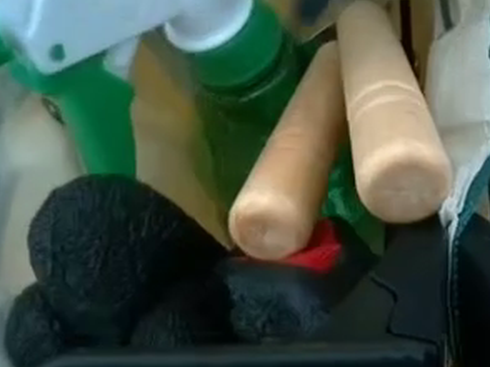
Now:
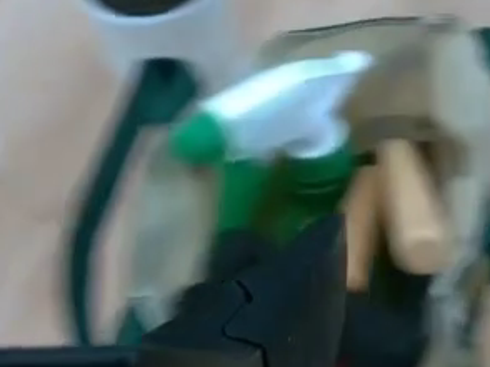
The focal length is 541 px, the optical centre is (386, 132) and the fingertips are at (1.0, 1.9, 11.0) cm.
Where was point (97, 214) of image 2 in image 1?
out of view
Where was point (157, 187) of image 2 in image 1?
out of view
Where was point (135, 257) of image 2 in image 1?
out of view
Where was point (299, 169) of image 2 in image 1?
[201, 66]
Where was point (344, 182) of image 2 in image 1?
[291, 73]
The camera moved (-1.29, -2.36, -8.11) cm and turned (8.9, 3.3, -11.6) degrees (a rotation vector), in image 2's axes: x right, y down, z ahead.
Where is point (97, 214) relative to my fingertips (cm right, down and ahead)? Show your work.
Match in image 1: out of view, so can't triangulate
Estimated depth ≈ 18.8 cm
Right of the camera = (x - centre x) × depth / focal length = (97 - 386) × 18.8 / 541 = -10.0 cm
Down from the camera = (y - centre y) × depth / focal length = (214 - 132) × 18.8 / 541 = 2.8 cm
Offset = (right, down, depth) - fingertips = (-10.0, 2.8, 18.8) - (1.0, 1.9, 11.0) = (-11.0, 0.9, 7.8) cm
Between the fingers? no
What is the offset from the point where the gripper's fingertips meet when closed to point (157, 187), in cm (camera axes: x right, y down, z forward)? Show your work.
Match in image 1: out of view, so can't triangulate
Estimated depth ≈ 19.1 cm
Right of the camera = (x - centre x) × depth / focal length = (157 - 386) × 19.1 / 541 = -8.1 cm
Down from the camera = (y - centre y) × depth / focal length = (187 - 132) × 19.1 / 541 = 1.9 cm
Offset = (right, down, depth) - fingertips = (-8.1, 1.9, 19.1) - (1.0, 1.9, 11.0) = (-9.1, 0.0, 8.1) cm
Between the fingers? no
